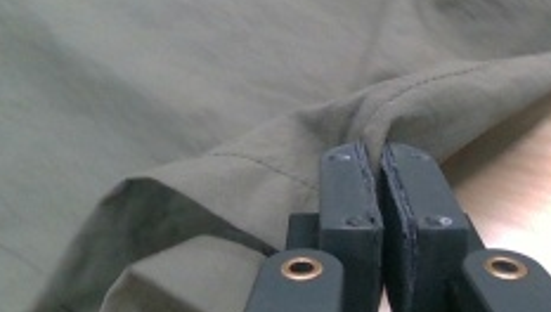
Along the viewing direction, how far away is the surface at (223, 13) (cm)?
It's about 21 centimetres away.

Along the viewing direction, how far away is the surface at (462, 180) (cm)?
It's about 16 centimetres away.

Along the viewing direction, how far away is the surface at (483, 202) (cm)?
It's about 16 centimetres away.

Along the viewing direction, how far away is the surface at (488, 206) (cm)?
It's about 16 centimetres away.

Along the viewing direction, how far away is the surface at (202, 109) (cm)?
It's about 19 centimetres away.

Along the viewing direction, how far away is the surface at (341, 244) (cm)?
It's about 8 centimetres away.

